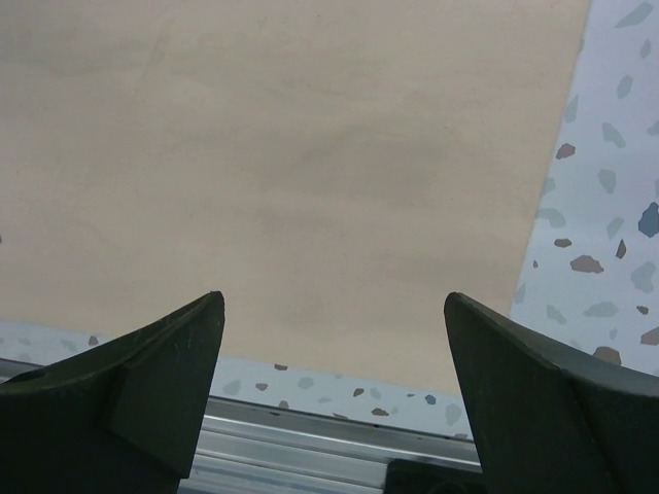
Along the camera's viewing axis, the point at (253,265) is 29.1 centimetres out.
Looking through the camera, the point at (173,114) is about 26.2 centimetres away.
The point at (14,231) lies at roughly 30.9 centimetres from the camera.
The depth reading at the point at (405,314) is 28.9 centimetres.
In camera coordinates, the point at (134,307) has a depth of 31.7 centimetres.
